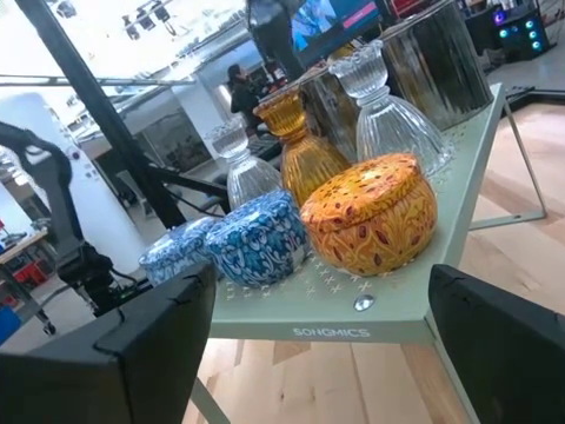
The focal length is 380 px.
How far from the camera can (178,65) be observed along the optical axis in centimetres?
394.7

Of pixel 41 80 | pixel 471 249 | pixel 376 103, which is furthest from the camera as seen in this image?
pixel 41 80

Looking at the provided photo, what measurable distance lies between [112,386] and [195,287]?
0.111 feet

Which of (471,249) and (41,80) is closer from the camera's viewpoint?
(471,249)

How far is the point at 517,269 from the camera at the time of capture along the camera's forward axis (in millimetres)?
355

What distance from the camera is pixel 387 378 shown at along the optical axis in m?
0.323

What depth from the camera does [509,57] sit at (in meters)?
4.777

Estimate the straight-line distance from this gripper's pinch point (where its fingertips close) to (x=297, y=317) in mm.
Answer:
98

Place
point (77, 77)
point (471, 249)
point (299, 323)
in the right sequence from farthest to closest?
point (77, 77) > point (471, 249) > point (299, 323)

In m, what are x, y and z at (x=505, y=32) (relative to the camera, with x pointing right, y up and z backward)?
(2.764, 2.225, -4.660)

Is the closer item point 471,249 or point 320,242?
point 320,242

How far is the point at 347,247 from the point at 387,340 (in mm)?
47

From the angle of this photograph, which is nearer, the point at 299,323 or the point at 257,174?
the point at 299,323

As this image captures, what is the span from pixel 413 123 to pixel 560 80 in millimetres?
3919

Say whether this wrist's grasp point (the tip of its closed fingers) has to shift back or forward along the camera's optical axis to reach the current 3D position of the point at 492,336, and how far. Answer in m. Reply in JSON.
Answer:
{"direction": "back", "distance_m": 0.031}

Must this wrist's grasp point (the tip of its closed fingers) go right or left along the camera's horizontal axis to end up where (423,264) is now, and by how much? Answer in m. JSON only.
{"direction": "right", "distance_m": 0.059}

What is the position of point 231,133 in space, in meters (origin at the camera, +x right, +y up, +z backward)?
(-0.045, 0.069, -0.339)

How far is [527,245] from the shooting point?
37.5cm

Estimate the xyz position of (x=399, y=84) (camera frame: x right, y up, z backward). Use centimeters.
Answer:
(10.4, 11.4, -33.8)

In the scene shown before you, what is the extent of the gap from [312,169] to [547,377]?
0.788 ft

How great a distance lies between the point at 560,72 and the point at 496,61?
5.346 ft

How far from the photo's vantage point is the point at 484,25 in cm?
479.7

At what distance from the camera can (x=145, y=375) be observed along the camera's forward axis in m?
0.067

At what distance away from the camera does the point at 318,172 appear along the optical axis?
0.294 metres

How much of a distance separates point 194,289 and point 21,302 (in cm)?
432.9

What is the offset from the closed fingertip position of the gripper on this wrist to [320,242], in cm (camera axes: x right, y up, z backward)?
(0.8, 0.4, -8.9)

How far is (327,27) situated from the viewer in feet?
3.713
